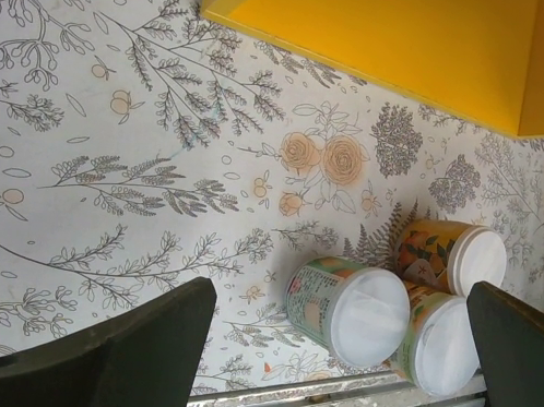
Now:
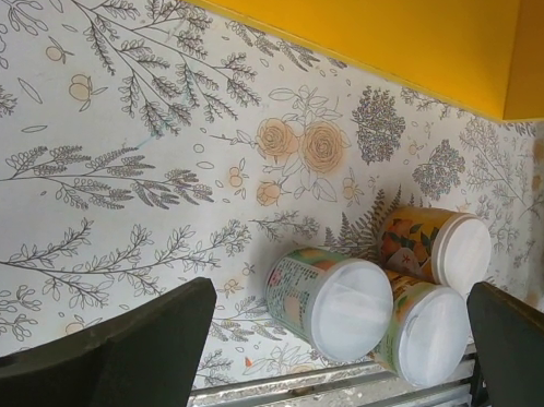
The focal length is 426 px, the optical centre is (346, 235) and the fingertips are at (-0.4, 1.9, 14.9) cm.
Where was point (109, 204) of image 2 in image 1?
[142, 211]
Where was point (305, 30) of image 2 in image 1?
[328, 49]
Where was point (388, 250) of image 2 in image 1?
[404, 261]
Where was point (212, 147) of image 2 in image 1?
[239, 159]
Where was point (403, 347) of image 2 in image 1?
[419, 356]
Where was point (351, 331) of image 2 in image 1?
[369, 338]
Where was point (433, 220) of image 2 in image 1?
[448, 233]
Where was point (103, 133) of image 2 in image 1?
[139, 145]
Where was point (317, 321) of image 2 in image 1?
[337, 327]
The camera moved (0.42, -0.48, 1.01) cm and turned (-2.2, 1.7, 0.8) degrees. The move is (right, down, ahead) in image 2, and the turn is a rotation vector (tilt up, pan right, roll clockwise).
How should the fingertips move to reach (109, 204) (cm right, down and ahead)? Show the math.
Same point in image 1: (142, 211)
Lens distortion: small
With the camera's turn undone = (142, 211) rotated by (2.2, -1.7, -0.8) degrees = (125, 197)
Disparity in x = 125 - 109 = 16 px
Pixels from centre = 125 - 346 = -221 px
Depth = (focal length × move right - pixels from centre × move ahead) / disparity = (426 × 0.42 - (-221) × 1.01) / 16 = (178.92 - (-223.21)) / 16 = 402.13 / 16 = 25.1 cm
Right of the camera ≈ -14.1 cm
Down from the camera ≈ -1.9 cm
From the fingertips = (right, down, depth) - fingertips = (-14.1, -1.9, 25.1) - (-0.4, 1.9, 14.9) = (-13.7, -3.8, 10.2) cm
Would closing now pinch that exact spot? no
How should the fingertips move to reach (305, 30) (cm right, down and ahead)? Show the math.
Same point in image 1: (328, 49)
Lens distortion: small
With the camera's turn undone = (328, 49) rotated by (2.2, -1.7, -0.8) degrees = (312, 29)
Disparity in x = 312 - 305 = 7 px, too small to triangulate
Depth by eye ≈ 28.8 cm
Right of the camera = (x - centre x) × depth / focal length = (305 - 346) × 28.8 / 426 = -2.8 cm
Down from the camera = (y - centre y) × depth / focal length = (30 - 235) × 28.8 / 426 = -13.9 cm
From the fingertips = (right, down, depth) - fingertips = (-2.8, -13.9, 28.8) - (-0.4, 1.9, 14.9) = (-2.4, -15.8, 13.9) cm
Would closing now pinch that exact spot? no
